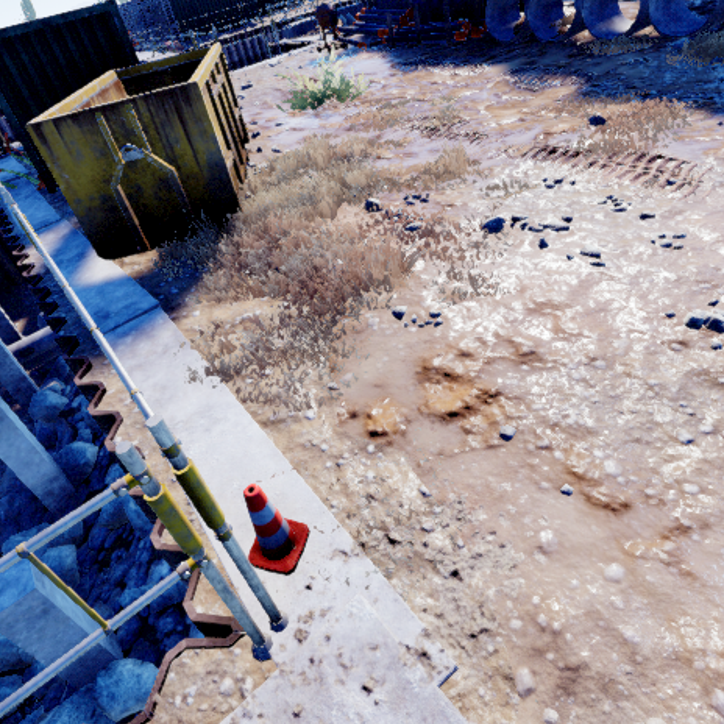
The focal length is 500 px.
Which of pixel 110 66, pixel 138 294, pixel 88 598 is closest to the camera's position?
pixel 138 294

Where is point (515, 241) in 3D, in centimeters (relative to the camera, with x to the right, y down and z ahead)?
(142, -114, 460)

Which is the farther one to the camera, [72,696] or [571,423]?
[72,696]

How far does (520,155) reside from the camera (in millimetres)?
6205

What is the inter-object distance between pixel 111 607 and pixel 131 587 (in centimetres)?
49

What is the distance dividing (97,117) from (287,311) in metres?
3.01

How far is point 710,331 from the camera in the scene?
11.0ft

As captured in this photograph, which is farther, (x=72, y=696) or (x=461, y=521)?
(x=72, y=696)

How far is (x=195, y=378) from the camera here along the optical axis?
12.6ft

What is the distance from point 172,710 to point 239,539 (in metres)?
0.77

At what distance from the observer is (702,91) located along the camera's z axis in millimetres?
6784

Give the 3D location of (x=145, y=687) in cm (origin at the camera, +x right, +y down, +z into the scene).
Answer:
(-306, 452, 736)

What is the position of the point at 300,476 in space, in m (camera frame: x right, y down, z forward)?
(-0.37, 0.67, 3.04)

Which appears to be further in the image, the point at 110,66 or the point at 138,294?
the point at 110,66

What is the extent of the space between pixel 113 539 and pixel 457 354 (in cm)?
975

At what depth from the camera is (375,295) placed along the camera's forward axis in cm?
419

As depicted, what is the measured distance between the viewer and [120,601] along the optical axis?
349 inches

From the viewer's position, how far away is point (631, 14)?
10273 millimetres

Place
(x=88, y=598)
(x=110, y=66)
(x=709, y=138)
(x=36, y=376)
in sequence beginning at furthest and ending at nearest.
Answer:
(x=36, y=376) > (x=88, y=598) > (x=110, y=66) > (x=709, y=138)

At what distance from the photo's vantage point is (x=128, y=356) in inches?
169

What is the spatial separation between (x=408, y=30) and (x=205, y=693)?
15.1m

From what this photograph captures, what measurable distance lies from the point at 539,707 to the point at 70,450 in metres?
12.6

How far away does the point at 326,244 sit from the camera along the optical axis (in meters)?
4.72
